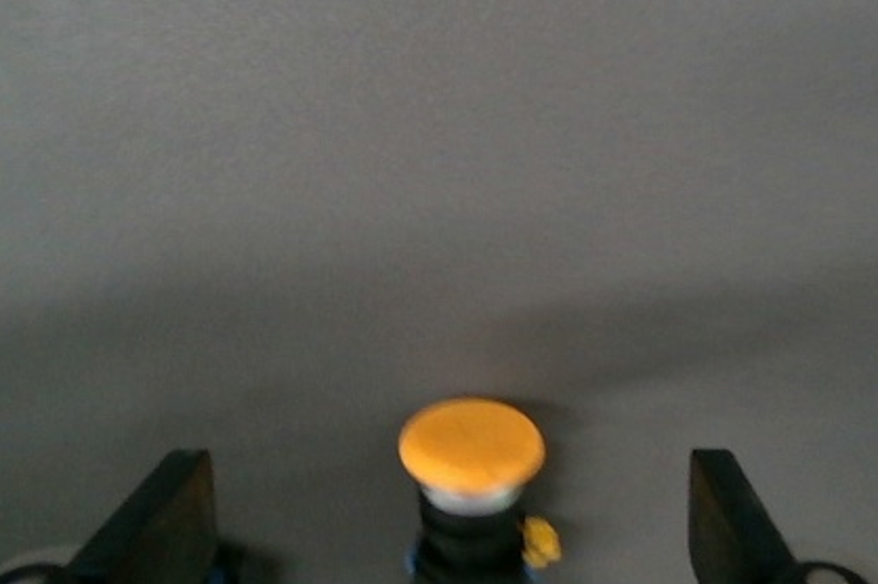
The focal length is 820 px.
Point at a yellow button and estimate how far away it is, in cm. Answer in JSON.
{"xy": [463, 446], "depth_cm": 22.2}
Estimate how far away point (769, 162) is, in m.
0.221
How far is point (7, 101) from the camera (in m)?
0.231
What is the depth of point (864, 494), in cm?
24.2
